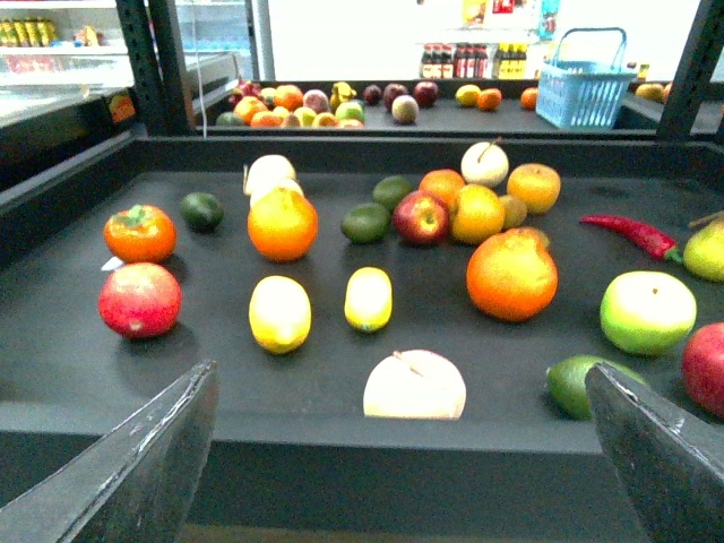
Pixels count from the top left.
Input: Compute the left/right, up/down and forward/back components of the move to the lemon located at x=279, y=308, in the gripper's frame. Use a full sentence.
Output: Move the gripper 9.3 cm left, 18.8 cm down and 30.6 cm forward.
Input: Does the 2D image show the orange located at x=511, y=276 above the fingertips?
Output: Yep.
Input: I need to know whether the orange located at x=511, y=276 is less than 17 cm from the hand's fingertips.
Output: nope
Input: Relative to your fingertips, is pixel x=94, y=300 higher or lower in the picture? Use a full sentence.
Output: Pixel x=94, y=300 is higher in the picture.
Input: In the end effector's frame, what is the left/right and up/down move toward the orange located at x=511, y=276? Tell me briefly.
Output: It's 15.4 cm right and 17.6 cm down.
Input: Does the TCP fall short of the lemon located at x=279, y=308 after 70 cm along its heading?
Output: nope
